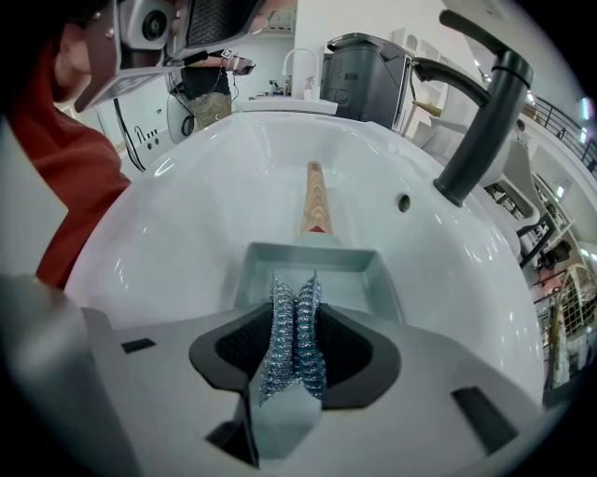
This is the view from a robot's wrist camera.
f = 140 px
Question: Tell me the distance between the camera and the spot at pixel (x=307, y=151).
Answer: roughly 275 mm

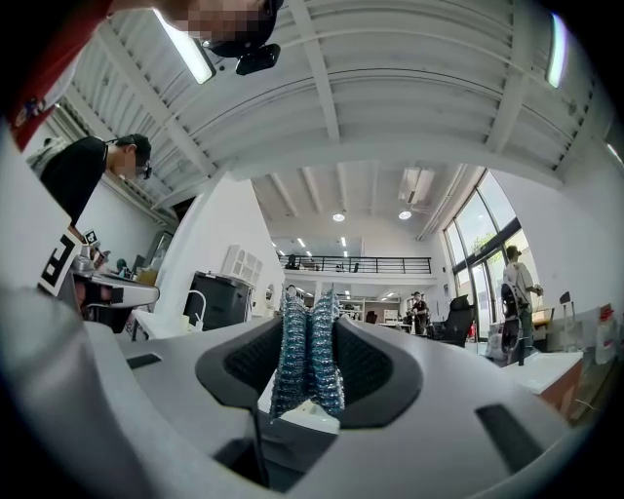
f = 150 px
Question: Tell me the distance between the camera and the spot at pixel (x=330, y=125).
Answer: roughly 1138 mm

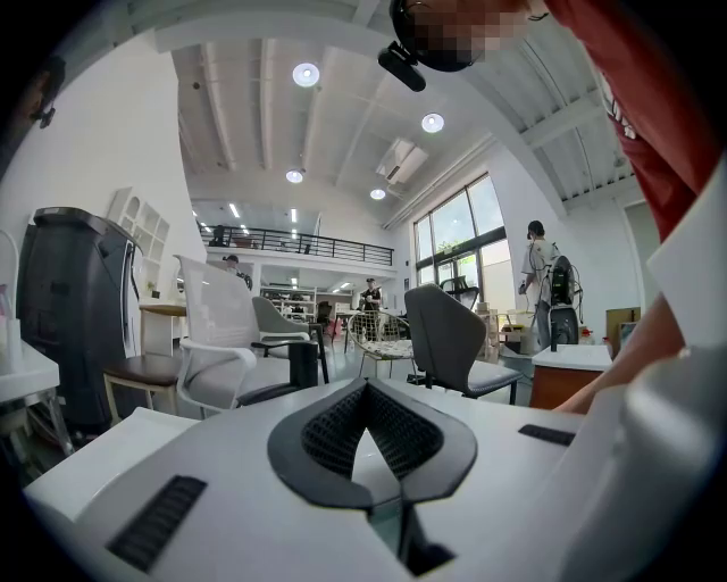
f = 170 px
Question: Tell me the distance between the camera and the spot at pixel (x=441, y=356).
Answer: roughly 628 mm

